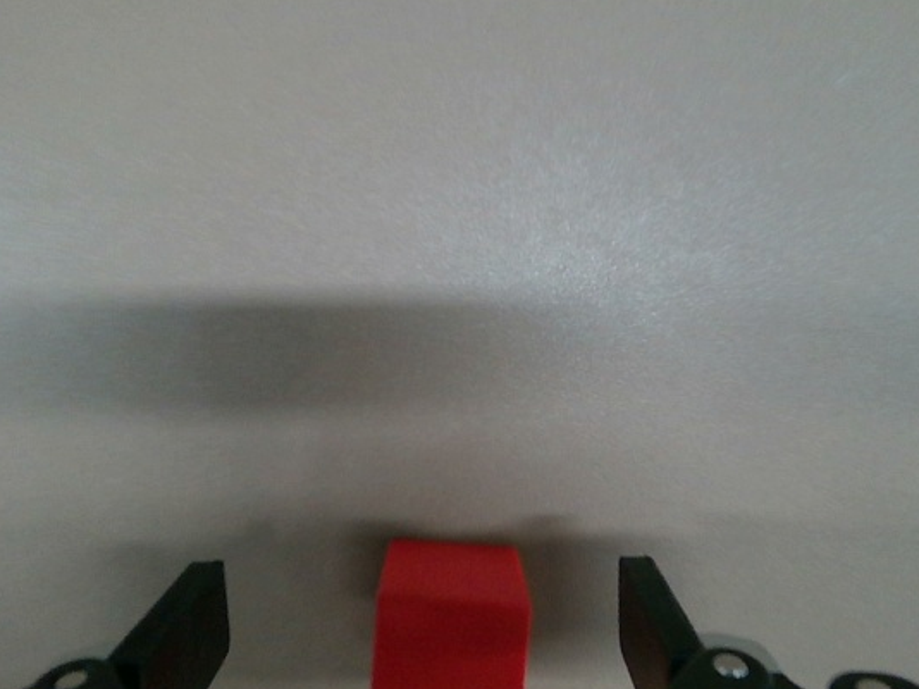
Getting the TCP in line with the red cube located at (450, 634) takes 0.7 cm right and 0.5 cm down.
